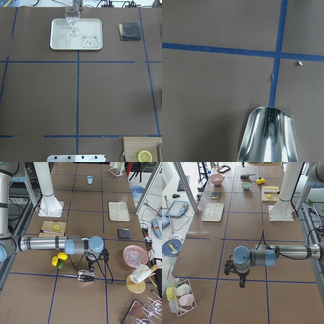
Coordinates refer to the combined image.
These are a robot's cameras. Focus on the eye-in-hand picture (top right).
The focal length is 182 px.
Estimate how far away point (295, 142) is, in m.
0.302
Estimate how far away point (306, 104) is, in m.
0.307
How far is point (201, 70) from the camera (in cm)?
32.5
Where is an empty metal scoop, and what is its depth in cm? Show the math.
Location: (268, 151)
Opposite edges: (240, 147), (296, 147)
Apparent size = 296 − 240 = 56 px
Actual size ≈ 9.3 cm
Depth = focal length × actual size / apparent size = 182 × 9.3 / 56 = 30.2 cm
